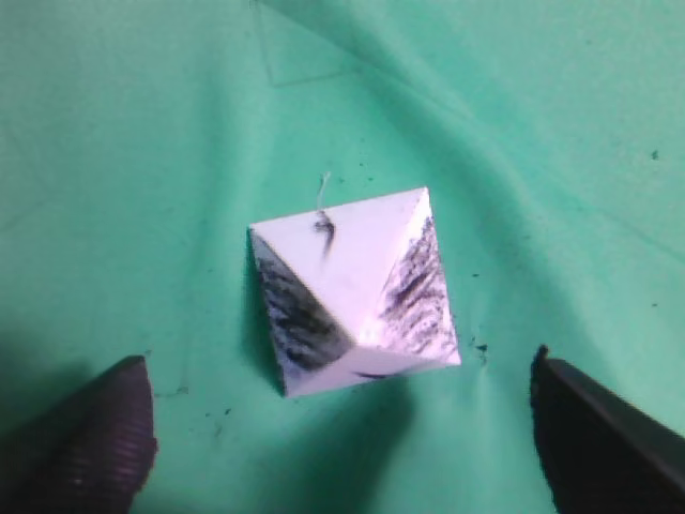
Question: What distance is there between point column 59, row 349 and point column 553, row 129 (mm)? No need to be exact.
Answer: 182

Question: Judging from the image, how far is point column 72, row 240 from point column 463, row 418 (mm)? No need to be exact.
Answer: 146

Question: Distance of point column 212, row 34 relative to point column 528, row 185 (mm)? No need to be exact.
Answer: 118

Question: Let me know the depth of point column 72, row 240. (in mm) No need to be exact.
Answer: 173

